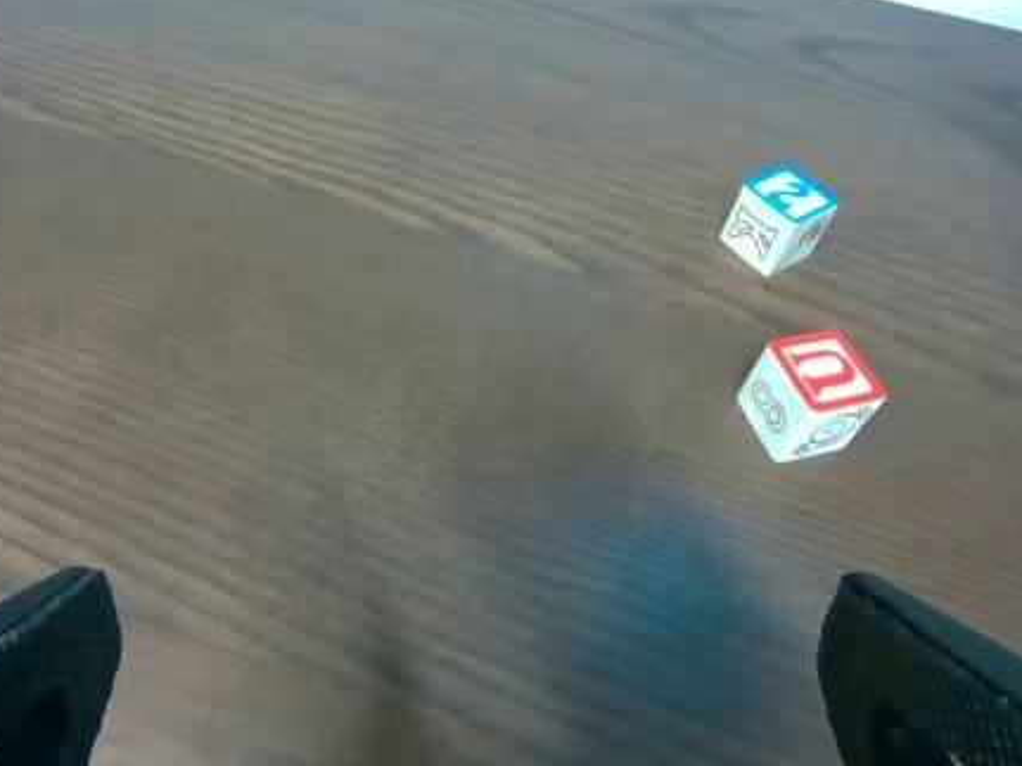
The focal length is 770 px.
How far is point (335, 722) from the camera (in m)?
0.197
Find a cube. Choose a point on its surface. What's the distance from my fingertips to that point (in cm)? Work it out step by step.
Where the fingertips would meet: pixel (455, 613), depth ≈ 9.5 cm
Cube: pixel (786, 207), depth ≈ 30.7 cm
Ahead = object depth - fingertip depth = 30.7 - 9.5 = 21.2 cm
Right of the fingertips ≈ 13.0 cm
Down from the fingertips ≈ -8.7 cm
Distance = √(ahead² + right² + down²) = √(21.2² + 13.0² + (-8.7)²) = 26.3 cm
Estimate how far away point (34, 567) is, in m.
0.216
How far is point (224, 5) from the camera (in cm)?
43.1
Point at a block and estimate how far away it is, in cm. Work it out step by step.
Location: (814, 394)
Opposite edges: (756, 432), (859, 356)
Apparent span = √((859 - 756)² + (432 - 356)²) = 128 px
Real span ≈ 4.2 cm
Distance = focal length × real span / apparent span = 770 × 4.2 / 128 = 25.3 cm
